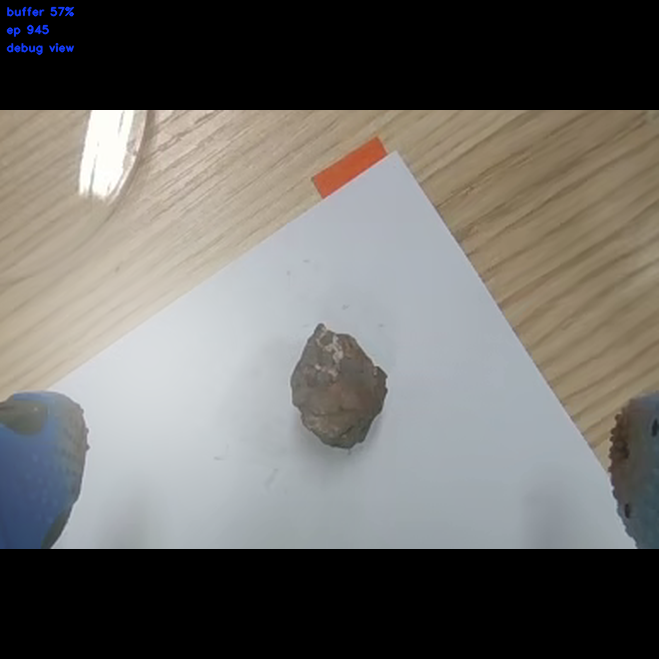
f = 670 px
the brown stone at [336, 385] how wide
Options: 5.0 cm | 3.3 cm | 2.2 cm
2.2 cm
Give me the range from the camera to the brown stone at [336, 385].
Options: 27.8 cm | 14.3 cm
14.3 cm
